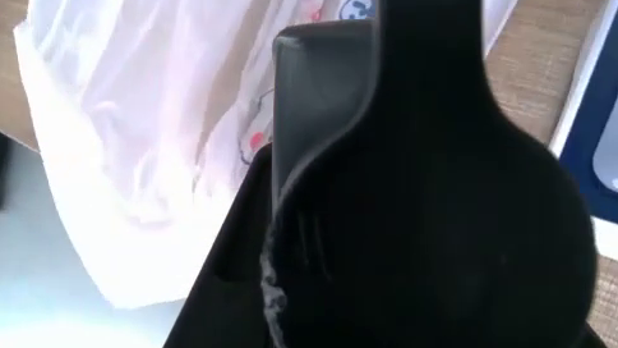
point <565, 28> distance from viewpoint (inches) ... 9
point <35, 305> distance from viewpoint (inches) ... 63
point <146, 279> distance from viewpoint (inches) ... 8
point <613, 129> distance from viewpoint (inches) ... 6
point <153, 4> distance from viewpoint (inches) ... 10
